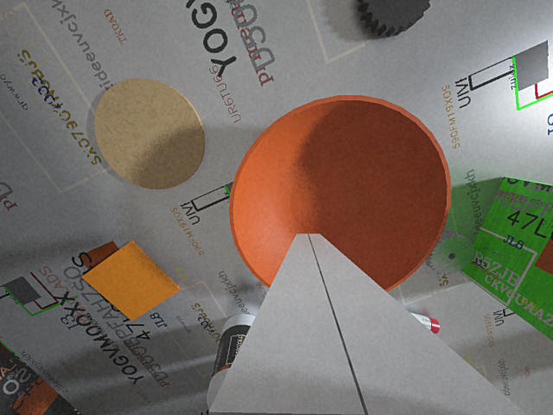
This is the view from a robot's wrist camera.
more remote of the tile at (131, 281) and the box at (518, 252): the tile
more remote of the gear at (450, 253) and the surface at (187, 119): the gear at (450, 253)
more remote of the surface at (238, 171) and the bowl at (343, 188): the bowl at (343, 188)
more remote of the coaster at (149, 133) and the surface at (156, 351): the surface at (156, 351)
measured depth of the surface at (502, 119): 19.8 cm
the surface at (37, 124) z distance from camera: 19.0 cm
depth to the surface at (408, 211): 19.7 cm
